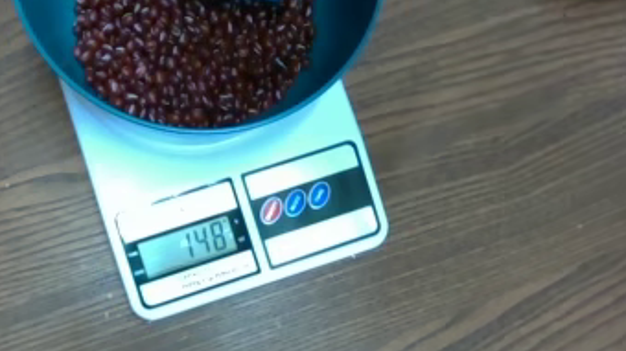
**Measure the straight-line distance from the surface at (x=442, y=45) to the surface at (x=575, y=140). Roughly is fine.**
10 centimeters.

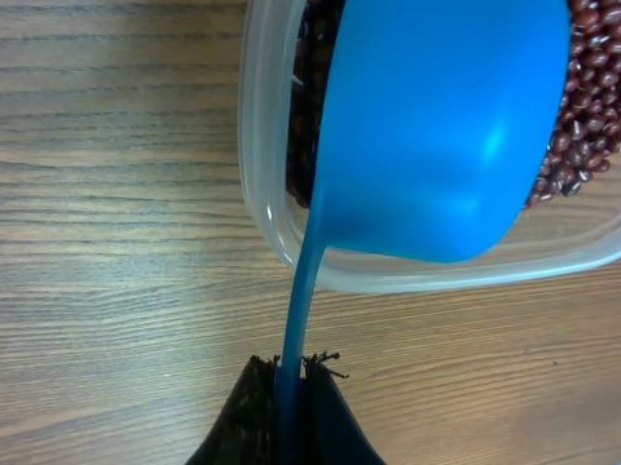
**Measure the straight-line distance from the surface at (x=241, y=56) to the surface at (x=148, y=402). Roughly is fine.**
21 centimeters.

